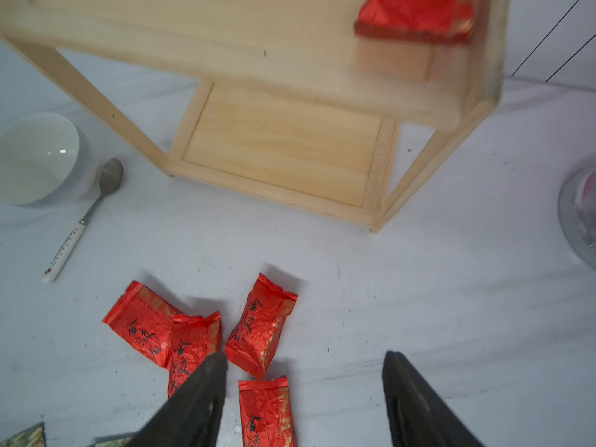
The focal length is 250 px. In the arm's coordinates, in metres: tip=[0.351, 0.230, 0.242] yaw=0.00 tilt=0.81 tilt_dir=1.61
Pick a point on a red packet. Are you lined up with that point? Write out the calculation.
Red packet: pixel (253, 339)
Going straight down, the gripper lands at: (313, 334)
Offset right in the image ≈ -0.068 m
Offset up in the image ≈ -0.004 m
Image right, in the arm's axes = (cos(yaw), sin(yaw)) = (cos(0.00), sin(0.00)) = (1.000, 0.000)
Image up, in the arm's axes = (-sin(yaw), cos(yaw)) = (0.000, 1.000)
Move = offset right * image right + offset up * image up = -0.068 * (1.000, 0.000) + (-0.004) * (0.000, 1.000) = (-0.068, -0.004) m
Target = tip + move = (0.351, 0.230) + (-0.068, -0.004) = (0.283, 0.226) m
Length of the move = sqrt((-0.068)^2 + (-0.004)^2) = 0.068 m
Lined up (within 0.02 m)? 0.068 >= 0.02, so no
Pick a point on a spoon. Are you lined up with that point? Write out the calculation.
Spoon: pixel (112, 171)
Going straight down, the gripper lands at: (313, 334)
Offset right in the image ≈ -0.299 m
Offset up in the image ≈ 0.205 m
Image right, in the arm's axes = (cos(yaw), sin(yaw)) = (cos(0.00), sin(0.00)) = (1.000, 0.000)
Image up, in the arm's axes = (-sin(yaw), cos(yaw)) = (0.000, 1.000)
Move = offset right * image right + offset up * image up = -0.299 * (1.000, 0.000) + 0.205 * (0.000, 1.000) = (-0.299, 0.205) m
Target = tip + move = (0.351, 0.230) + (-0.299, 0.205) = (0.052, 0.435) m
Length of the move = sqrt((-0.299)^2 + 0.205^2) = 0.363 m
Lined up (within 0.02 m)? 0.363 >= 0.02, so no
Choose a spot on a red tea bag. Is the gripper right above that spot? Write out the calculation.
Red tea bag: pixel (266, 413)
Going straight down, the gripper lands at: (313, 334)
Offset right in the image ≈ -0.050 m
Offset up in the image ≈ -0.073 m
Image right, in the arm's axes = (cos(yaw), sin(yaw)) = (cos(0.00), sin(0.00)) = (1.000, 0.000)
Image up, in the arm's axes = (-sin(yaw), cos(yaw)) = (0.000, 1.000)
Move = offset right * image right + offset up * image up = -0.050 * (1.000, 0.000) + (-0.073) * (0.000, 1.000) = (-0.050, -0.073) m
Target = tip + move = (0.351, 0.230) + (-0.050, -0.073) = (0.301, 0.157) m
Length of the move = sqrt((-0.050)^2 + (-0.073)^2) = 0.088 m
Lined up (within 0.02 m)? 0.088 >= 0.02, so no
